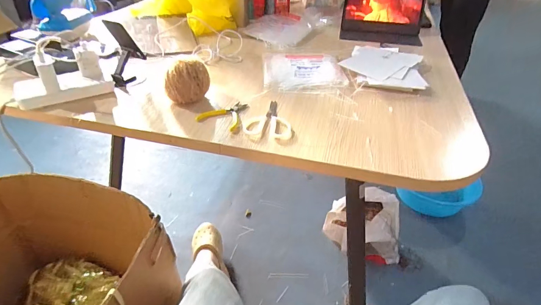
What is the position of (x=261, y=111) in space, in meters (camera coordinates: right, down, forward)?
(-0.019, -0.085, 0.719)

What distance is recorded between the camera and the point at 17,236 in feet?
3.256

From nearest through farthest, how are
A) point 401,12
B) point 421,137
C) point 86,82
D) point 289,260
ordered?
1. point 421,137
2. point 86,82
3. point 401,12
4. point 289,260

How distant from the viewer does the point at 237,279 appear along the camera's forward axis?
121.6 cm

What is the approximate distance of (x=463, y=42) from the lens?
6.617 feet

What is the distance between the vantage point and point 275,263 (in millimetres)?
1290

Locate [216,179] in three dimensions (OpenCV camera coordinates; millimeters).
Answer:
(-263, 132, 1668)

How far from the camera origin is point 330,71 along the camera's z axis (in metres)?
0.871

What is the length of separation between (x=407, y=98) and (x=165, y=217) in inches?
42.46

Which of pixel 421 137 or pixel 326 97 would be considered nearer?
pixel 421 137

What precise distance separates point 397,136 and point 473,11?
1.714 m

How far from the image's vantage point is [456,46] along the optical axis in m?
2.057

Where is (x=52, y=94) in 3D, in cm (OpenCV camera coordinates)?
(-44.9, -12.0, 70.4)

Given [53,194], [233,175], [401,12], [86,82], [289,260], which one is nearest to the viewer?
[86,82]

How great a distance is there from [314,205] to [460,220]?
2.234 ft

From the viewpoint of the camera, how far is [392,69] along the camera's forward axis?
87.2 cm

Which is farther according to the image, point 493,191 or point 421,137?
point 493,191

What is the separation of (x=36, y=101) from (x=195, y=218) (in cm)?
85.2

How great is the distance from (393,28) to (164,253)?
1019 mm

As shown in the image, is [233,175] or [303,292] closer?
[303,292]

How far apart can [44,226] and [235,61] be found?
0.736 meters

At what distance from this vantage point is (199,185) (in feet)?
5.400

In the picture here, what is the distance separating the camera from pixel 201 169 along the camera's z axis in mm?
1759
